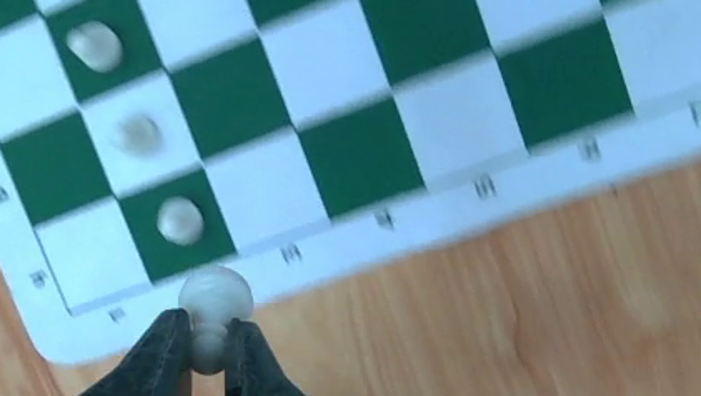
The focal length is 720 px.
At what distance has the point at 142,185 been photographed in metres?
0.267

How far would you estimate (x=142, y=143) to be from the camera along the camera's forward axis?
26.4 cm

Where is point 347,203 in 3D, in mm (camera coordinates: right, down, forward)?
(-2, 2, 268)

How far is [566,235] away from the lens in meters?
0.270

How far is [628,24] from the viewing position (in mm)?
260

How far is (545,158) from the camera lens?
26.6cm

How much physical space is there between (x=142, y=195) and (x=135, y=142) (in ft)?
0.067

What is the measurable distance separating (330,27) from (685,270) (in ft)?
0.499

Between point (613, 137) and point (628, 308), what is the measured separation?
0.204ft

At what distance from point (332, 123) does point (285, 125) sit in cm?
1.7

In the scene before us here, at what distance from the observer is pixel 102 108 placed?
26.4cm

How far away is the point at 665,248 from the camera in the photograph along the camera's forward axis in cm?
27.1

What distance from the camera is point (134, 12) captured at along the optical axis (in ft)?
0.851

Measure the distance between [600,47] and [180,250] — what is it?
0.165 m

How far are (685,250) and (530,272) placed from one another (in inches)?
2.07

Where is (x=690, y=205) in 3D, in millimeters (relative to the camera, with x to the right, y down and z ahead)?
(116, 3, 269)

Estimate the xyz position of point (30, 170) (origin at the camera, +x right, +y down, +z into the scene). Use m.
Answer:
(-0.125, -0.011, 0.267)

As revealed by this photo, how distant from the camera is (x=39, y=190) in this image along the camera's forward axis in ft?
0.878
